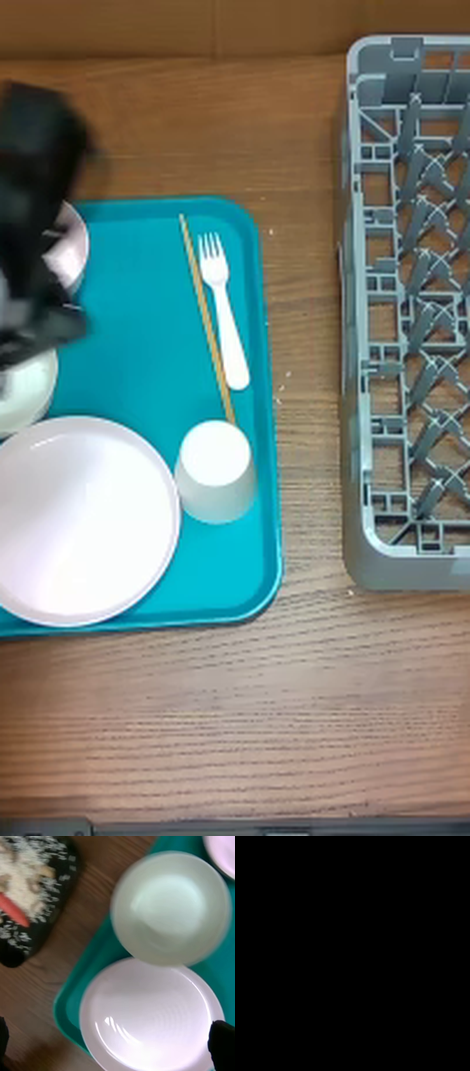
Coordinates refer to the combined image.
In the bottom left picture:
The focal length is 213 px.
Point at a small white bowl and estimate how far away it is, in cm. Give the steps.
Location: (151, 1015)
Edges: (79, 1014), (223, 1014)
Size in the image = 223 - 79 = 144 px
Physical size ~ 18.3 cm
Depth = focal length * physical size / size in the image = 213 * 18.3 / 144 = 27.1 cm
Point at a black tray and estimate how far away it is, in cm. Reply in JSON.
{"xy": [40, 934], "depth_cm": 30.8}
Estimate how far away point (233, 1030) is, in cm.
8.1
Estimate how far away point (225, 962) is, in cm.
26.2
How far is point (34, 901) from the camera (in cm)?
29.8
